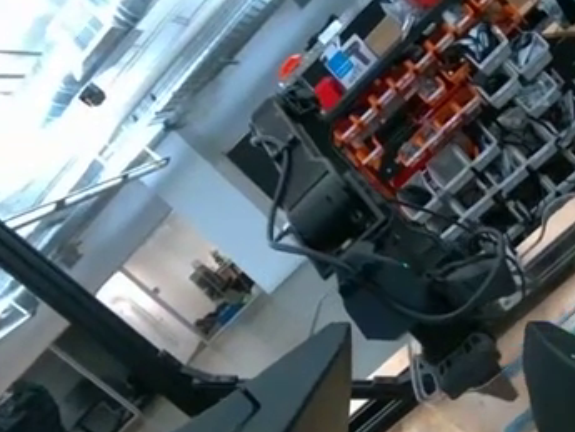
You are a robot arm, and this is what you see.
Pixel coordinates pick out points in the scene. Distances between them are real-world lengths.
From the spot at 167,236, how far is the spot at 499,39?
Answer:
404.0 centimeters
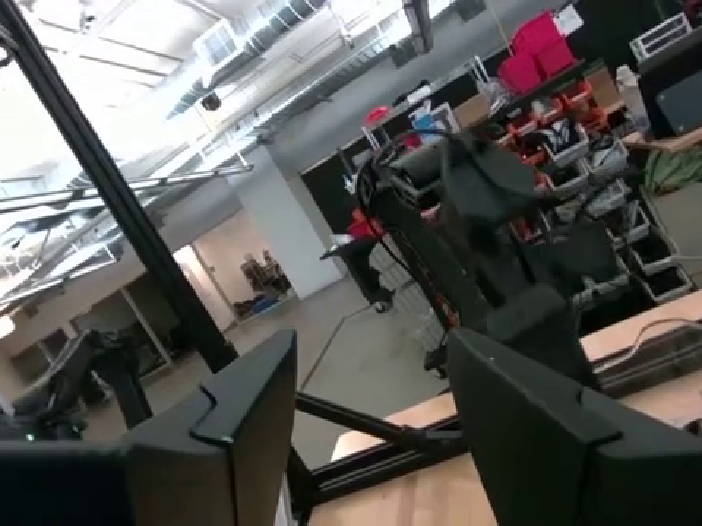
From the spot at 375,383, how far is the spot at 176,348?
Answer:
275.7 centimeters
